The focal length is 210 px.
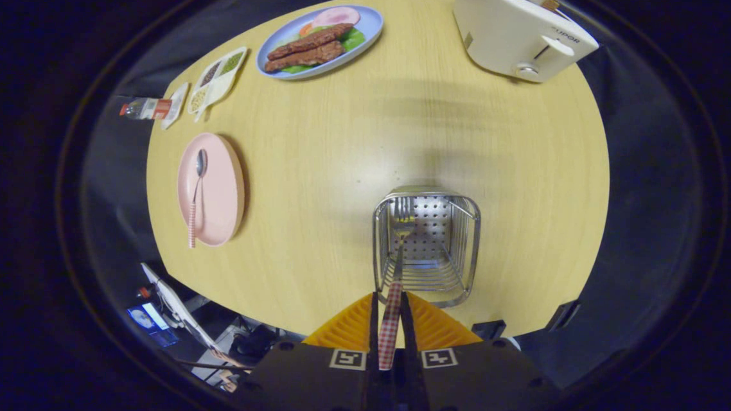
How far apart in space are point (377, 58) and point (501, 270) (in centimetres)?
38.5

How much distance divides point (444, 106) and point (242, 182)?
302 mm

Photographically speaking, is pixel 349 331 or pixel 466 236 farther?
pixel 466 236

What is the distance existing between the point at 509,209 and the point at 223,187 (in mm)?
431

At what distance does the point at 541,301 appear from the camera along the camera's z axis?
21.1 cm

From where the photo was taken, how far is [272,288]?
0.30 meters

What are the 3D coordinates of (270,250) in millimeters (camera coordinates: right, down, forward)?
(-149, 78, 289)

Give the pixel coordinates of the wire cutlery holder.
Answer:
(470, 228)

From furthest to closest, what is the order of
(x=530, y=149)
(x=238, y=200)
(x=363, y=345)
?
(x=238, y=200) → (x=530, y=149) → (x=363, y=345)

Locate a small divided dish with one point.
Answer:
(216, 77)

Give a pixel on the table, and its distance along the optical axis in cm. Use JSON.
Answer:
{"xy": [358, 131], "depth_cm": 24.3}

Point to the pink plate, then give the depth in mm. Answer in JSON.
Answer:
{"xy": [220, 192], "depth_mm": 291}

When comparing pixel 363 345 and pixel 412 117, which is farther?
pixel 412 117

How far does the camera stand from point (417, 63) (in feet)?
0.69

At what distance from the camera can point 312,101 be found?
248 millimetres

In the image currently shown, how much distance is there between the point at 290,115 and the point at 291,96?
3.9cm

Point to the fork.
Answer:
(396, 253)

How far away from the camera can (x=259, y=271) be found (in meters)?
0.30

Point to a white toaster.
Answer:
[518,29]

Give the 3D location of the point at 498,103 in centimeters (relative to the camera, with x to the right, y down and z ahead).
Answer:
(17.1, -15.8, 19.8)

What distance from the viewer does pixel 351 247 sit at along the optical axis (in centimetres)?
26.2

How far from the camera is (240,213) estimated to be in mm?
270

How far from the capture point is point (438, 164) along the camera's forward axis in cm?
22.8
